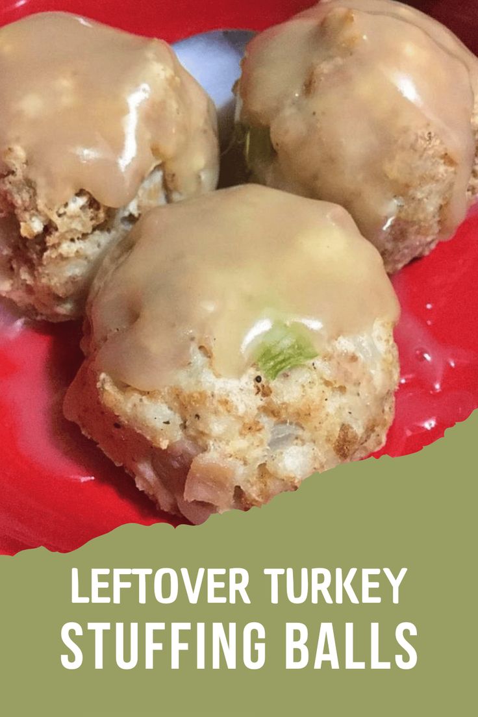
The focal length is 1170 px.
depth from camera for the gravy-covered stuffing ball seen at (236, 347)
19.0 centimeters

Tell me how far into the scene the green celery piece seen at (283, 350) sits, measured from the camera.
19.2 centimeters

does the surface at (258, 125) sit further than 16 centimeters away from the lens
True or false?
true

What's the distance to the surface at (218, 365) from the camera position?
19.0 centimeters

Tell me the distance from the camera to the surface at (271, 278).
19.3 centimeters

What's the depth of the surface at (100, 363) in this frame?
19.8 centimeters

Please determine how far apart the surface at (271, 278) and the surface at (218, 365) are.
1.7 centimeters

